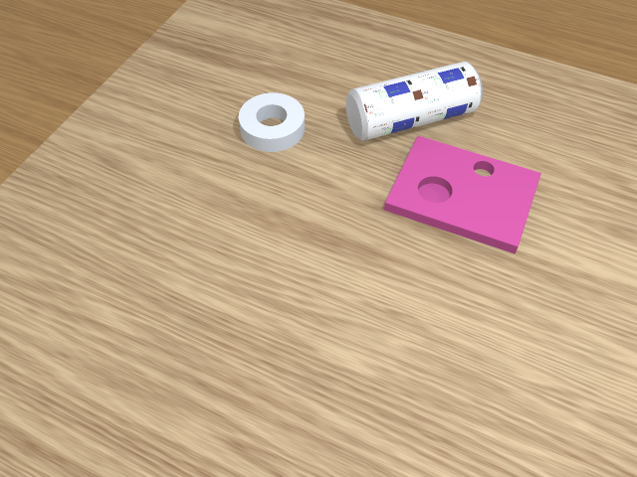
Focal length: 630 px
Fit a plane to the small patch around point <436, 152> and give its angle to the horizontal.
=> roughly 0°
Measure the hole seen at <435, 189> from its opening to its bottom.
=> roughly 1.0cm
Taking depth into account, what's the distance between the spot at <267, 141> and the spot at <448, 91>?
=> roughly 18.9cm
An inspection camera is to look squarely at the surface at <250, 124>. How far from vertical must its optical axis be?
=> roughly 0°
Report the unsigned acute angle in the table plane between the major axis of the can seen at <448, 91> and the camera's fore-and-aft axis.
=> roughly 70°
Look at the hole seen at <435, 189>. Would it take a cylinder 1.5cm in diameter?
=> yes
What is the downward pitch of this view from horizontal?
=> roughly 54°
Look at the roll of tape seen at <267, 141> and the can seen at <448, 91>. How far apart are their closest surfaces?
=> roughly 4.4cm
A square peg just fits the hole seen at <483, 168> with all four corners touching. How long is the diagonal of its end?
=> roughly 2.0cm
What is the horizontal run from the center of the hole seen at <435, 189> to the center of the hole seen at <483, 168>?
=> roughly 5.7cm
